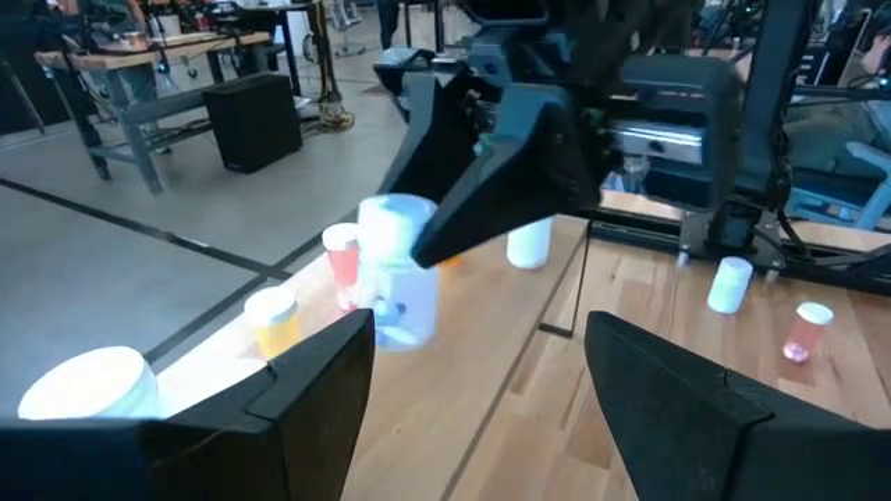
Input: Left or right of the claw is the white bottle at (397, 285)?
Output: left
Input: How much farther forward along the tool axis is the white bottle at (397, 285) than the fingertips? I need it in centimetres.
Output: 6.9 cm
